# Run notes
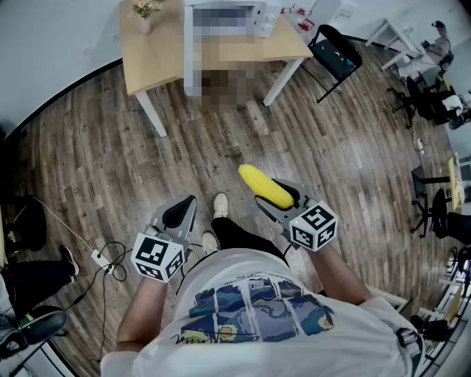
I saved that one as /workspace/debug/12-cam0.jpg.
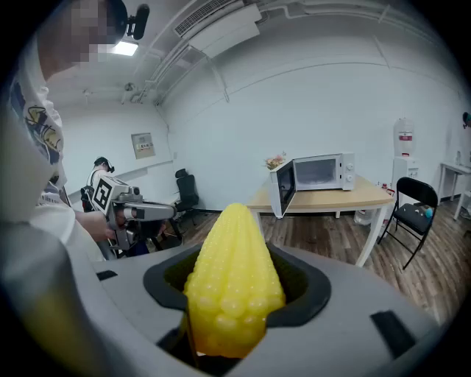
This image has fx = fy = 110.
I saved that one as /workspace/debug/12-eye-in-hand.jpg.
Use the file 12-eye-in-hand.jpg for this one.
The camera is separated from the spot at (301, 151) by 4.2 ft.
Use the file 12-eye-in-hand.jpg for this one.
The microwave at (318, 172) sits 2.1 ft from the camera.
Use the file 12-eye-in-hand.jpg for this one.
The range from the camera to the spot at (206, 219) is 7.7 ft.
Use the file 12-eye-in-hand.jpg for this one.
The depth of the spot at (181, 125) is 7.2 ft.
